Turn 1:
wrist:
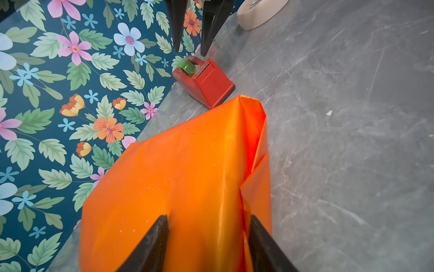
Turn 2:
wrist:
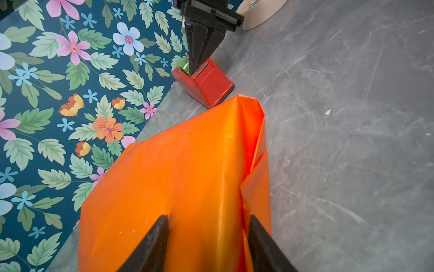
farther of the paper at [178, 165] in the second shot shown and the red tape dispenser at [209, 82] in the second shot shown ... red tape dispenser
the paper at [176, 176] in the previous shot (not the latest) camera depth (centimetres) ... 11.5
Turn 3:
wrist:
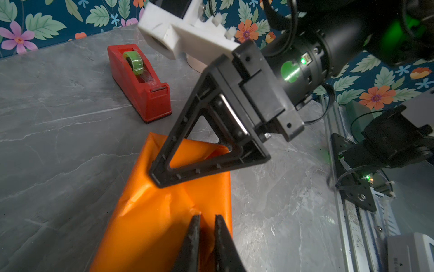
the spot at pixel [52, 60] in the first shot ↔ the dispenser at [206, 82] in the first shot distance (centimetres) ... 42.6
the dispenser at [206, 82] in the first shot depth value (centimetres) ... 25.6
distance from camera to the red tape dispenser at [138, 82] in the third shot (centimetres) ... 28.7
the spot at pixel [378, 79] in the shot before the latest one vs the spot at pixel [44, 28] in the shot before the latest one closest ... spot at pixel [378, 79] in the shot before the latest one
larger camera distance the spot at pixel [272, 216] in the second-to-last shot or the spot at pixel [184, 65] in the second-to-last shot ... spot at pixel [184, 65] in the second-to-last shot
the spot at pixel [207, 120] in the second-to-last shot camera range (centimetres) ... 13.0
